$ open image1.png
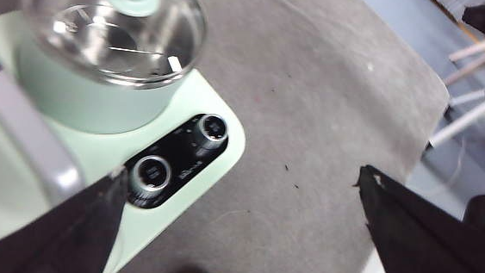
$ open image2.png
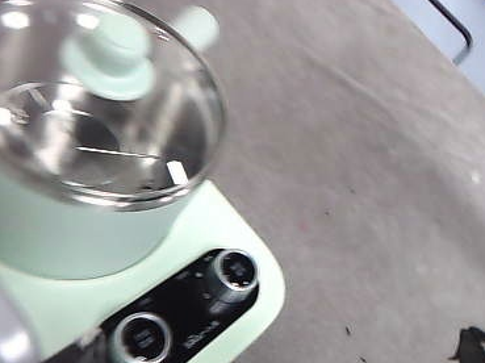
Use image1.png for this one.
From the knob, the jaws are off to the right as seen in the photo.
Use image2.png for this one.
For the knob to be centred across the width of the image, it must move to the right.
